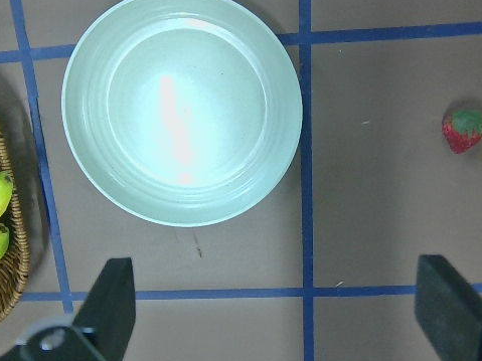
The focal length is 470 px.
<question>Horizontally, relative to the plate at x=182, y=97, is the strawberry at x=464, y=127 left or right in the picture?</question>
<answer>right</answer>
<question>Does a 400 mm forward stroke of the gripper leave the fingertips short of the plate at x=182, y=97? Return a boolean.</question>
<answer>false</answer>
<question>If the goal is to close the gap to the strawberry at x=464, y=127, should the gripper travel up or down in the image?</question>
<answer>up</answer>
